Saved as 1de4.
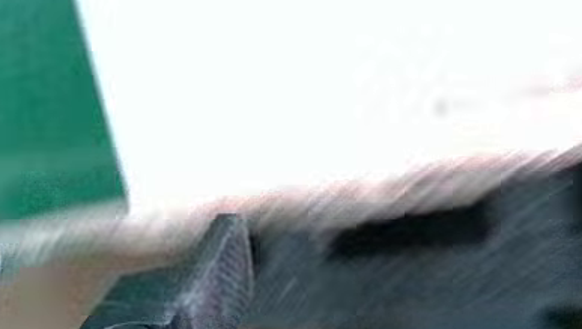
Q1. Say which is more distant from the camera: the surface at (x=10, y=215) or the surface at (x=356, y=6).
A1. The surface at (x=10, y=215).

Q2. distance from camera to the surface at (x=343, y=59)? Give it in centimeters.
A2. 40 cm.

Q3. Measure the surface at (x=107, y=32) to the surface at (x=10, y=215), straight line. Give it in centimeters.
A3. 18 cm.

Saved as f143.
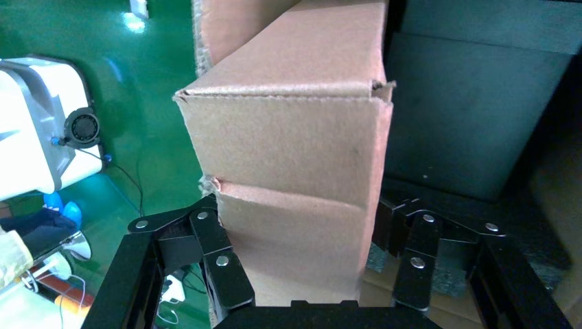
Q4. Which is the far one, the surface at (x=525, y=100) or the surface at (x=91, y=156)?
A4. The surface at (x=91, y=156).

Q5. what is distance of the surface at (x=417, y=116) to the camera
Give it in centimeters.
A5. 35 cm.

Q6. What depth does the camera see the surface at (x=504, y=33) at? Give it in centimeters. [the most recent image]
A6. 28 cm.

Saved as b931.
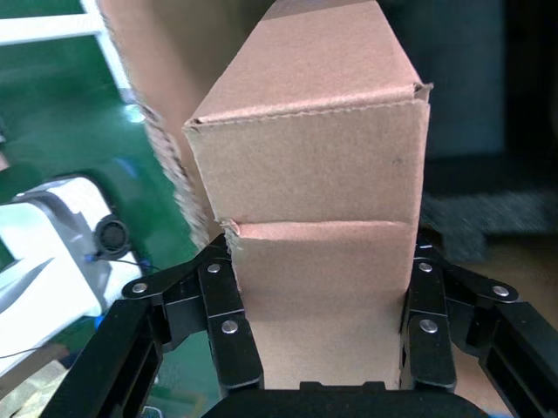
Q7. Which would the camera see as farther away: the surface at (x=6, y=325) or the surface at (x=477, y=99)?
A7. The surface at (x=6, y=325).

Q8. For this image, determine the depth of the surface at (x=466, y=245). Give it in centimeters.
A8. 37 cm.

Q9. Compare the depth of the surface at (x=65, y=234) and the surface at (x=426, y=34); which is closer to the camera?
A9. The surface at (x=426, y=34).

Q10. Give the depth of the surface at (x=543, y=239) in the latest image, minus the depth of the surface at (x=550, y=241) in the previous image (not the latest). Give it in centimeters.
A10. 9 cm.

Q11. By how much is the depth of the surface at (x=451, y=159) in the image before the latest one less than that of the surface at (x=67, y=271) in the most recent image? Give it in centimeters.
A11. 131 cm.

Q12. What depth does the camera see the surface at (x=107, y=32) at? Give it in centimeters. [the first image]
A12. 46 cm.

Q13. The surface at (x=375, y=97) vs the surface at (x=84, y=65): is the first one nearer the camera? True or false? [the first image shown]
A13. True.

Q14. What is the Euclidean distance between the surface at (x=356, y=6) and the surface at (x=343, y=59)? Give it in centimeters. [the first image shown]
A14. 3 cm.

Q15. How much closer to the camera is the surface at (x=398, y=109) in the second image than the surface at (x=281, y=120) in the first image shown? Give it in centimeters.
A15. 8 cm.

